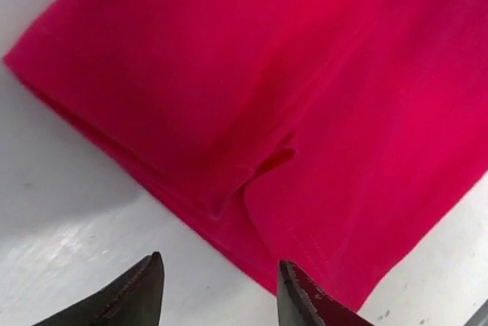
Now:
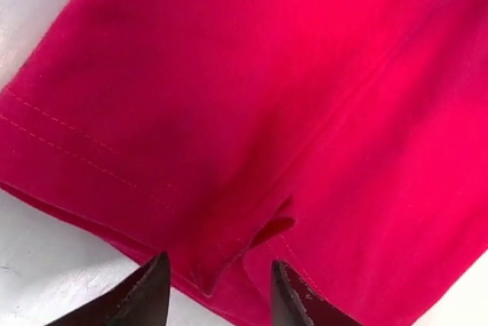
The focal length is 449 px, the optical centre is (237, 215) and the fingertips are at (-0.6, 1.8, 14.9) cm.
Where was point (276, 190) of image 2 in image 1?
[278, 128]
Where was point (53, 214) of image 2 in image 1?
[80, 131]
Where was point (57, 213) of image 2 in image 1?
[84, 131]
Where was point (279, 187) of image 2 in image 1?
[281, 125]
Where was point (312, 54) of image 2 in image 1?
[314, 7]
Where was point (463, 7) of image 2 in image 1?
out of view
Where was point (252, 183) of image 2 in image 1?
[257, 119]
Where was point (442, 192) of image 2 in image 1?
[420, 146]
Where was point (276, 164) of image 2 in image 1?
[279, 103]
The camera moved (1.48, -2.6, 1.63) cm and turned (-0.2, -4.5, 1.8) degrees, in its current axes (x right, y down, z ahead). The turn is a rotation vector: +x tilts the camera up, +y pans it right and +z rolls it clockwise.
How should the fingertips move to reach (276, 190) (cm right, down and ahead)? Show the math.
In image 1: (278, 128)
Lens distortion: small
Without the rotation = (278, 128) rotated by (0.2, 4.5, -1.8) degrees = (311, 124)
Disparity in y = 124 − 190 = -66 px
Pixels from centre = 124 − 215 = -91 px
Depth = (focal length × move down − pixels from centre × move ahead) / disparity = (449 × (-2.6) − (-91) × 1.63) / (-66) = (-1167.4 − (-148.33)) / (-66) = -1019.07 / (-66) = 15.4 cm
Right of the camera = (x − centre x) × depth / focal length = (276 − 237) × 15.4 / 449 = 1.3 cm
Down from the camera = (y − centre y) × depth / focal length = (190 − 215) × 15.4 / 449 = -0.9 cm
Offset = (right, down, depth) − fingertips = (1.3, -0.9, 15.4) − (-0.6, 1.8, 14.9) = (1.9, -2.7, 0.5) cm
Is that point where the fingertips would close? no
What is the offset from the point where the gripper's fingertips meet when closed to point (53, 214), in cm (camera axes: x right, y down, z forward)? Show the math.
In image 1: (80, 131)
Lens distortion: small
Without the rotation = (80, 131) rotated by (0.2, 4.5, -1.8) degrees = (116, 136)
Disparity in y = 136 − 214 = -78 px
Pixels from centre = 136 − 215 = -79 px
Depth = (focal length × move down − pixels from centre × move ahead) / disparity = (449 × (-2.6) − (-79) × 1.63) / (-78) = (-1167.4 − (-128.77)) / (-78) = -1038.63 / (-78) = 13.3 cm
Right of the camera = (x − centre x) × depth / focal length = (53 − 237) × 13.3 / 449 = -5.5 cm
Down from the camera = (y − centre y) × depth / focal length = (214 − 215) × 13.3 / 449 = 0.0 cm
Offset = (right, down, depth) − fingertips = (-5.5, 0.0, 13.3) − (-0.6, 1.8, 14.9) = (-4.9, -1.8, -1.6) cm
Is that point where the fingertips would close? no
